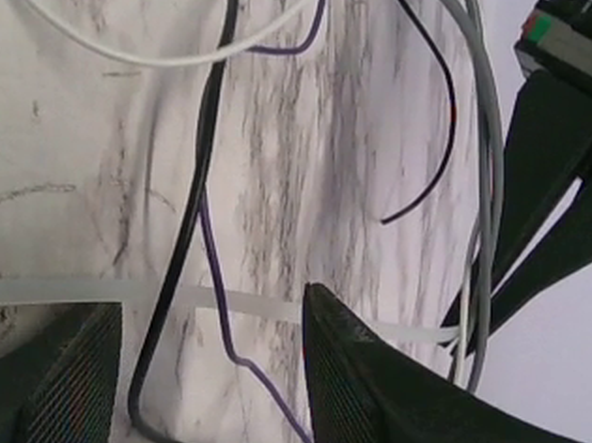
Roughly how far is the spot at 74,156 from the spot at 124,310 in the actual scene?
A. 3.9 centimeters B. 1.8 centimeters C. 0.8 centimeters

A

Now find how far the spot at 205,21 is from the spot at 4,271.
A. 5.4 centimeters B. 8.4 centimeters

B

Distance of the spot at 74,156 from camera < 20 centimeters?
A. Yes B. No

A

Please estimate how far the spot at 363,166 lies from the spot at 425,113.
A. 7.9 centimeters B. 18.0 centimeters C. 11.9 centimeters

C

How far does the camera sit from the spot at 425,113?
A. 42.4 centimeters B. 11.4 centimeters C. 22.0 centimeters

A

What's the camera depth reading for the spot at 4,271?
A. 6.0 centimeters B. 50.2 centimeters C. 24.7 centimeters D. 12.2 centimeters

D

